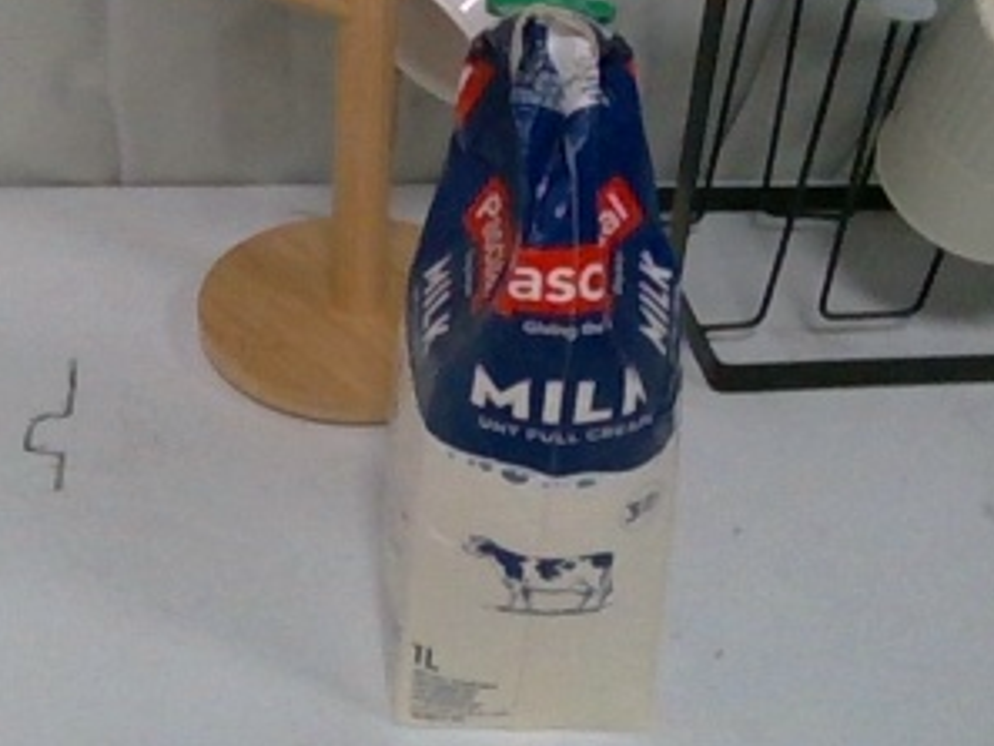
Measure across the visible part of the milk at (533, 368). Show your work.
Real size ≈ 6.7 cm
Endpoints: (407, 360), (678, 378)
Size in the image = √((678 - 407)² + (378 - 360)²) = 272 px
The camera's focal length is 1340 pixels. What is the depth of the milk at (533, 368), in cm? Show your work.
Distance = focal length · real size / size in the image = 1340 · 6.7 / 272 = 33.0 cm
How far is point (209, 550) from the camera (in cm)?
43.5
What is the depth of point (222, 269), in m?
0.547
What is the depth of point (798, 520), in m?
0.452
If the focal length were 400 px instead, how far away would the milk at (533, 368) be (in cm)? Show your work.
Distance = focal length · real size / size in the image = 400 · 6.7 / 272 = 9.9 cm
